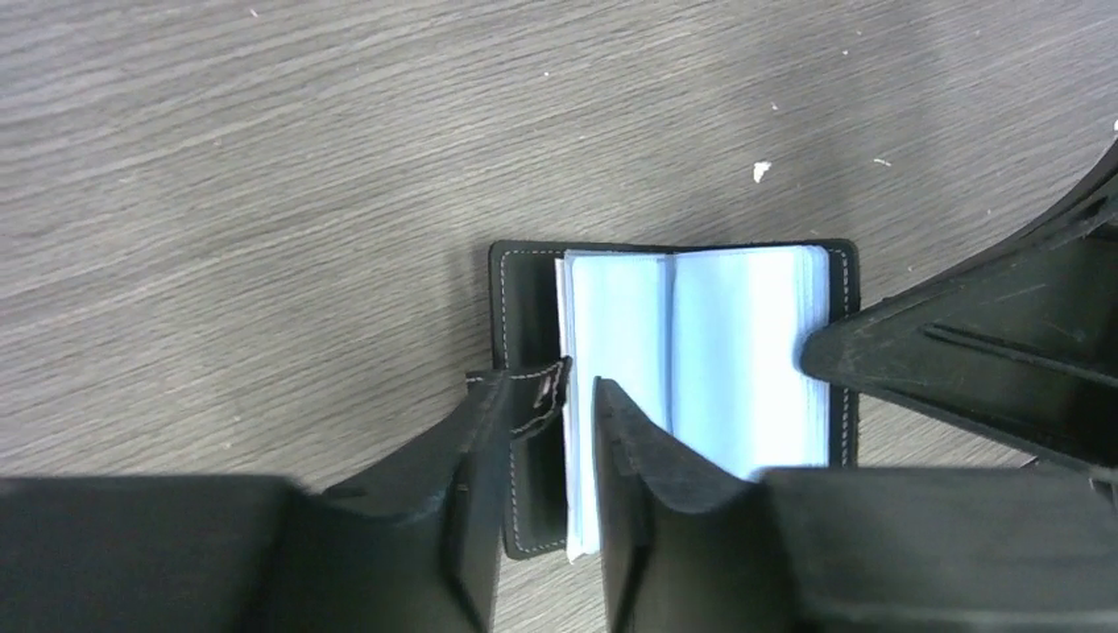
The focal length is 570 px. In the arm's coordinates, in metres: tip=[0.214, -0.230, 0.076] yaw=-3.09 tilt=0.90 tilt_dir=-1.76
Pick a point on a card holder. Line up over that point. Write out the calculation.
Card holder: at (522, 260)
Where the gripper would land: (514, 373)
Offset right in the picture: about 0.007 m
Offset up in the picture: about 0.038 m
Picture right, in the arm's axes = (cos(yaw), sin(yaw)) = (cos(-3.09), sin(-3.09)) = (-0.999, -0.052)
Picture up, in the arm's axes = (-sin(yaw), cos(yaw)) = (0.052, -0.999)
Move = offset right * picture right + offset up * picture up = 0.007 * (-0.999, -0.052) + 0.038 * (0.052, -0.999) = (-0.005, -0.038) m
Goal = tip + move = (0.214, -0.230) + (-0.005, -0.038) = (0.209, -0.268) m
Length of the move = sqrt((-0.005)^2 + (-0.038)^2) = 0.038 m
Lined up before moving (within 0.02 m)? 0.038 >= 0.02, so no
